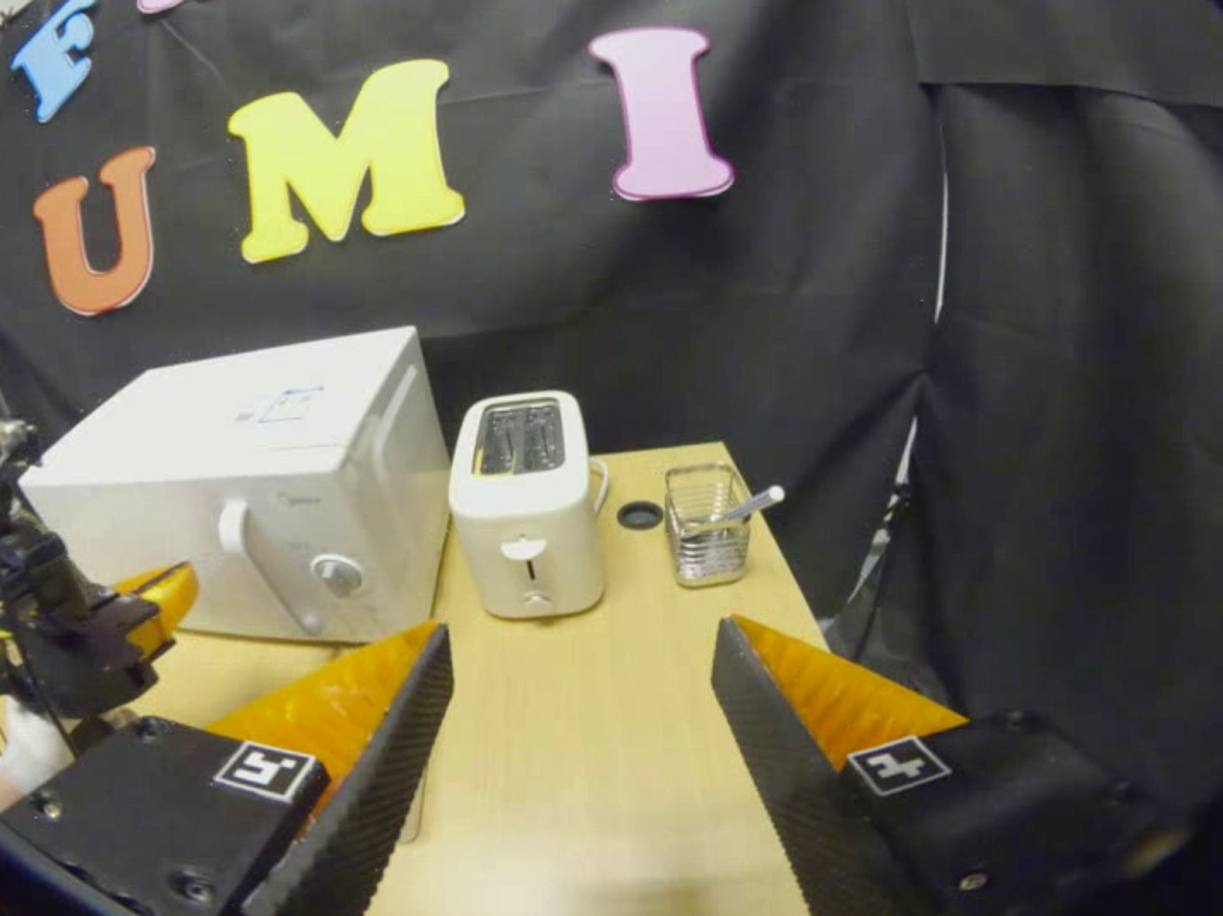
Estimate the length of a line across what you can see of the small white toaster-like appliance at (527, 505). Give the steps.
Real size ≈ 11.7 cm
Edge pixels: (452, 514), (592, 498)
Apparent size = √((592 - 452)² + (514 - 498)²) = 141 px
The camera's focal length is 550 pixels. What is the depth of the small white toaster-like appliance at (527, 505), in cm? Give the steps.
Distance = focal length · real size / apparent size = 550 · 11.7 / 141 = 45.6 cm
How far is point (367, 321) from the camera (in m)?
0.782
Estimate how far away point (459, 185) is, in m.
0.694
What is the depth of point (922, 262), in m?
0.689
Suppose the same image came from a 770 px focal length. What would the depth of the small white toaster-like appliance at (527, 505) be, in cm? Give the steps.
Distance = focal length · real size / apparent size = 770 · 11.7 / 141 = 63.9 cm
